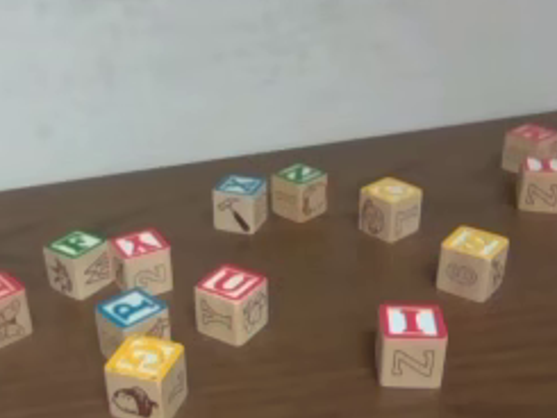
Q1. Camera-to-spot at pixel 146,339 range in centimetres? Reply in plain English.
A1. The spot at pixel 146,339 lies at roughly 35.7 centimetres from the camera.

Q2. Guess how far the spot at pixel 419,135 is from the lens. Answer in centimetres. Reply in plain English.
A2. Relative to the camera, the spot at pixel 419,135 sits at a depth of 68.8 centimetres.

Q3. what depth is the spot at pixel 294,216 at
Answer in centimetres. Reply in plain English.
A3. In camera coordinates, the spot at pixel 294,216 has a depth of 53.9 centimetres.

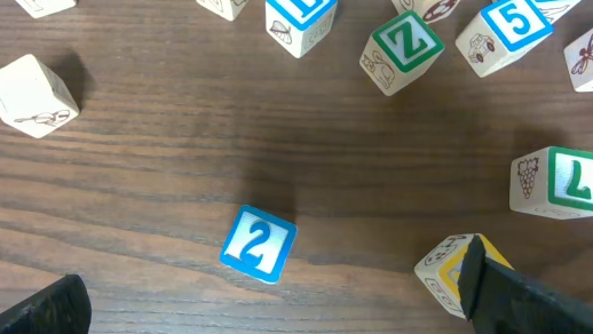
Q4. Camera-to-spot at pixel 382,87 range in centimetres? Reply in plain English.
A4. The spot at pixel 382,87 lies at roughly 23.0 centimetres from the camera.

Q5. Guess how far the spot at pixel 340,39 is from the lens. Answer in centimetres. Reply in plain English.
A5. Relative to the camera, the spot at pixel 340,39 sits at a depth of 24.0 centimetres.

Q6. what depth is the spot at pixel 483,6 at
Answer in centimetres. Reply in plain English.
A6. In camera coordinates, the spot at pixel 483,6 has a depth of 25.3 centimetres.

